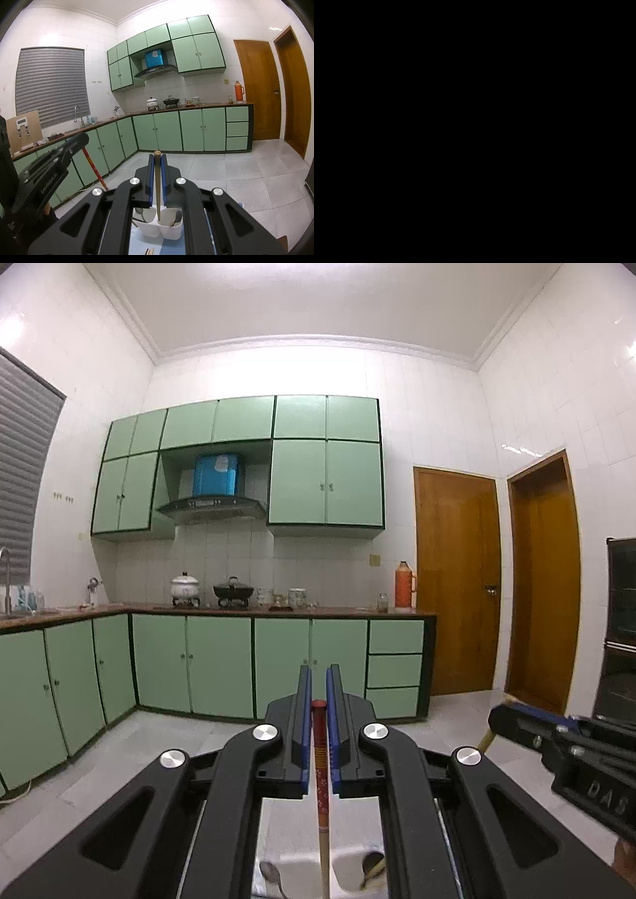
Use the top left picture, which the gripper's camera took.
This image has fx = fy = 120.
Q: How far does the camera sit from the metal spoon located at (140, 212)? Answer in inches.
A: 12.6 inches.
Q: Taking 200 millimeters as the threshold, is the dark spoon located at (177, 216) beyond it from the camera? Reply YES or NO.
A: YES
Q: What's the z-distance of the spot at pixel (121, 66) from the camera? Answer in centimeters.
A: The camera is 218.7 centimeters from the spot at pixel (121, 66).
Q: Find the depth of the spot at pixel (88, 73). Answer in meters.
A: Roughly 1.908 meters.
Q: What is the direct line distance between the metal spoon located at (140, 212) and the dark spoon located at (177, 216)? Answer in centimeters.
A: That's roughly 12.2 centimeters.
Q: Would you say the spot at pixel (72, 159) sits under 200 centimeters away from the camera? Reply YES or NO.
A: YES
